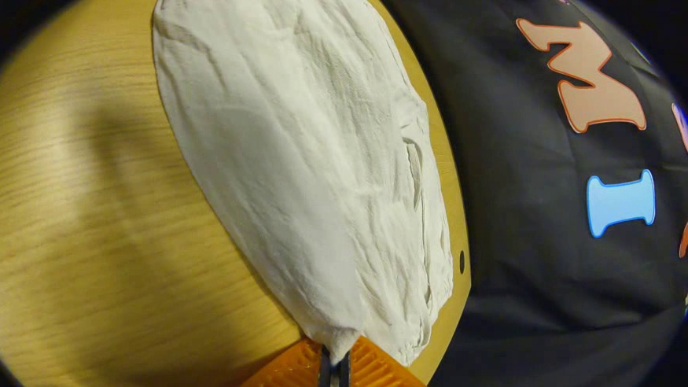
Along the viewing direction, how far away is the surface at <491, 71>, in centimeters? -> Depth: 51.6 centimeters.
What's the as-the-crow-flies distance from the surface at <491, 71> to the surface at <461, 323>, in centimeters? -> Close to 88.2 centimeters.
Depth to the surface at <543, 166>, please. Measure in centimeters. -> The camera is 48.1 centimeters from the surface at <543, 166>.
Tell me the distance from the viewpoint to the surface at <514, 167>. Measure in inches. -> It's 20.8 inches away.
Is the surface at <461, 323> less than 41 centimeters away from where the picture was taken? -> No.
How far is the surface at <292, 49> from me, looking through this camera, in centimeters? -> Its depth is about 14.7 centimeters.
